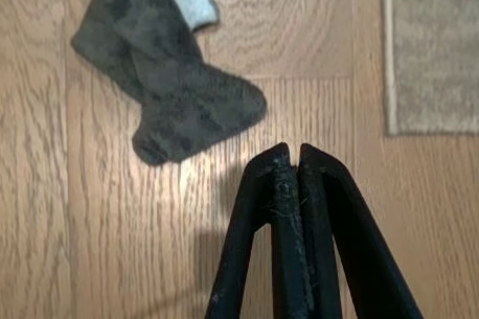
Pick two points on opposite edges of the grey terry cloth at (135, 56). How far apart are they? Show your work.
Physical size: about 15.7 cm
Edges: (88, 6), (217, 142)
Size in pixels = sqrt((217 - 88)^2 + (142 - 6)^2) = 187 px
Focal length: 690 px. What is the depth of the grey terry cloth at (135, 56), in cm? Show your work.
Distance = focal length * physical size / size in pixels = 690 * 15.7 / 187 = 57.9 cm
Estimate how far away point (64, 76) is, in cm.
60.7
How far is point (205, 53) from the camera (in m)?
0.609
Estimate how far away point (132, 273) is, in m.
0.617
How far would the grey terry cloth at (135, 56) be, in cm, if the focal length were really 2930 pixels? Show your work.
Distance = focal length * physical size / size in pixels = 2930 * 15.7 / 187 = 246.0 cm
